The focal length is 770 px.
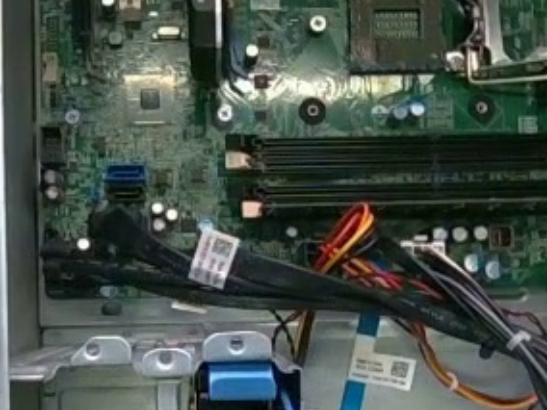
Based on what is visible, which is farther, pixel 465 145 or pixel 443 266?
pixel 465 145

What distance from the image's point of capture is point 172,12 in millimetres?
344

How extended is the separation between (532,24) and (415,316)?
158 mm

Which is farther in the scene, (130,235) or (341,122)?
(341,122)

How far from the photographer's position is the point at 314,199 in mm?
331

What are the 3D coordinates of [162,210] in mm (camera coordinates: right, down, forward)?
(-48, 3, 329)

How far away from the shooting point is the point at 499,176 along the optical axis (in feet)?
1.13

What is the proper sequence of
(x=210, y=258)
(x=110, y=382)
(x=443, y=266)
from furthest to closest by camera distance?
1. (x=110, y=382)
2. (x=443, y=266)
3. (x=210, y=258)

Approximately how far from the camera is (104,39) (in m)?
0.34

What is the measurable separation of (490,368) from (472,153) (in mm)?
97

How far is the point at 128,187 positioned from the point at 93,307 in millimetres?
55

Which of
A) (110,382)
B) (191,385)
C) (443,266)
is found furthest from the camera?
(110,382)

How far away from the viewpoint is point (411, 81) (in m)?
0.35

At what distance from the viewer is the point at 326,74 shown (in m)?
0.35

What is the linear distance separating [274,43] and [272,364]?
0.19m

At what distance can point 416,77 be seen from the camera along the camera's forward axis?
1.155ft

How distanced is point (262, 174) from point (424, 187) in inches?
2.72

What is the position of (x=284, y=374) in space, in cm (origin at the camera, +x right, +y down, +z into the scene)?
(0.3, 4.4, 19.8)

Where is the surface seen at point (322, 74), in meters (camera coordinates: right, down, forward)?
(0.021, -0.057, 0.347)

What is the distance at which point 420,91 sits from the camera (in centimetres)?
35.1

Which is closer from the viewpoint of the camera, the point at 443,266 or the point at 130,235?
the point at 130,235

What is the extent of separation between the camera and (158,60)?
0.34 metres

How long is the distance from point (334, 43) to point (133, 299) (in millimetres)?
143
